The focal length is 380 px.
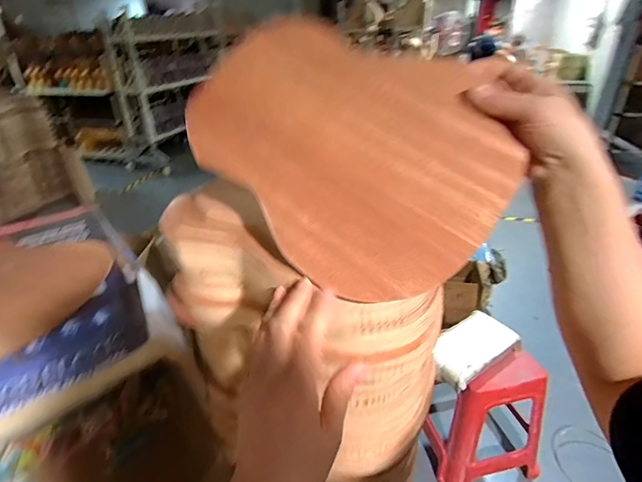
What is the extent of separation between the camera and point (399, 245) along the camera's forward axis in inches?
13.01

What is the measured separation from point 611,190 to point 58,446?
0.898 m

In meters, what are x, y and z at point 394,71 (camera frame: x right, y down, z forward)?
(0.073, -0.170, 0.371)

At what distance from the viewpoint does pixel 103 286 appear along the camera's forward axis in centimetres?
58.4

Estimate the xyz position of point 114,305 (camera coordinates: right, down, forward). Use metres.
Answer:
(-0.309, 0.096, 0.552)

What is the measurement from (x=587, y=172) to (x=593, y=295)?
11.2 centimetres

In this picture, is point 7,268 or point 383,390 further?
point 7,268

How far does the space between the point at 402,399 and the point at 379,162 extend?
0.277 m

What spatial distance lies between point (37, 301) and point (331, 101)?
20.22 inches

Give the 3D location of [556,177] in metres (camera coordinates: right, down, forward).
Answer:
(0.200, -0.055, 0.330)

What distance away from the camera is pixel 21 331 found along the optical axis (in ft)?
1.659

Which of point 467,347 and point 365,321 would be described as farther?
point 467,347

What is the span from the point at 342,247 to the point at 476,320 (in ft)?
3.922

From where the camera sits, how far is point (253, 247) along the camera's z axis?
1.258 feet

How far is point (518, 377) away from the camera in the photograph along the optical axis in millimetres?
1270

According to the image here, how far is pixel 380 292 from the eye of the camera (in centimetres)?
32.2

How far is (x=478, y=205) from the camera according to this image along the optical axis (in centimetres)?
32.6

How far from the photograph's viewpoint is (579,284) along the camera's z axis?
0.354m

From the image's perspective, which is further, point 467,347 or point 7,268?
point 467,347

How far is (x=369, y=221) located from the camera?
339 millimetres

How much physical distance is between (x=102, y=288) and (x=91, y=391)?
0.579 ft

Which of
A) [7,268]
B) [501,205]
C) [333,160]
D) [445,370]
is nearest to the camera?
[501,205]

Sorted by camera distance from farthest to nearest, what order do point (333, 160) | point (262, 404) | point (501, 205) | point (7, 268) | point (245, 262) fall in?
point (7, 268) > point (245, 262) > point (333, 160) > point (501, 205) > point (262, 404)
